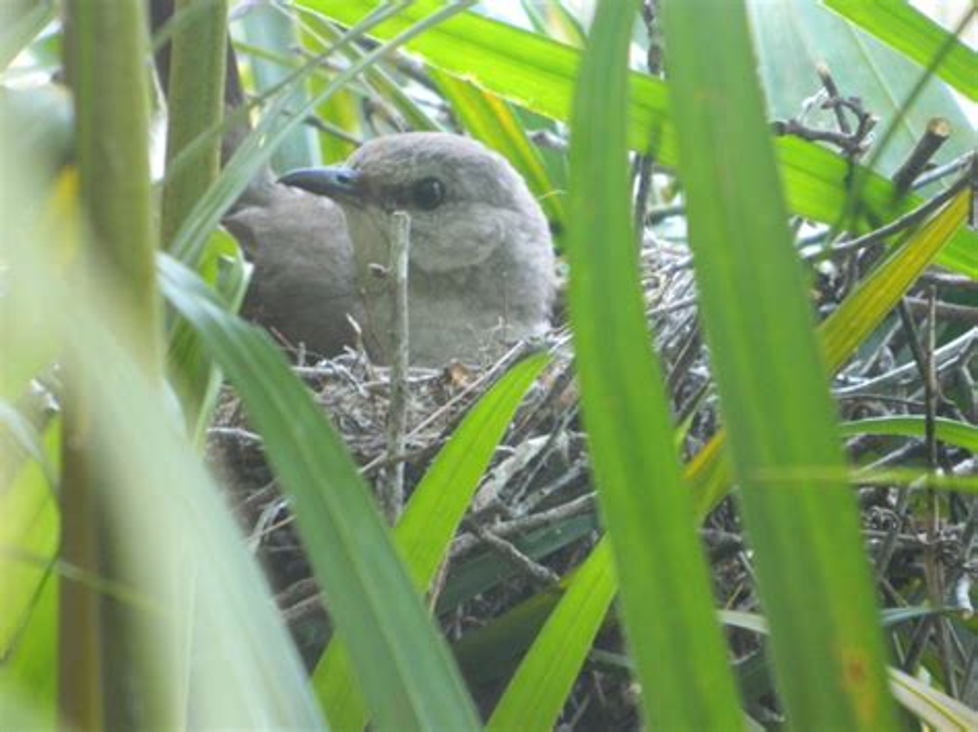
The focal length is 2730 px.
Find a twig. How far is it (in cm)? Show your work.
Pixel: (397, 368)
Opposite edges: (393, 524), (401, 211)
Apparent size = sqrt((401 - 393)^2 + (524 - 211)^2) = 313 px
Physical size: about 4.6 cm
Depth = focal length * physical size / apparent size = 2730 * 4.6 / 313 = 40.1 cm
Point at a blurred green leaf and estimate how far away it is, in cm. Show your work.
Pixel: (502, 139)
Opposite edges: (436, 69), (566, 217)
Apparent size = sqrt((566 - 436)^2 + (217 - 69)^2) = 197 px
Physical size: about 4.0 cm
Depth = focal length * physical size / apparent size = 2730 * 4.0 / 197 = 55.4 cm
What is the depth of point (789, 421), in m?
0.255
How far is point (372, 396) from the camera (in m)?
0.472
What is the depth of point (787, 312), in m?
0.255
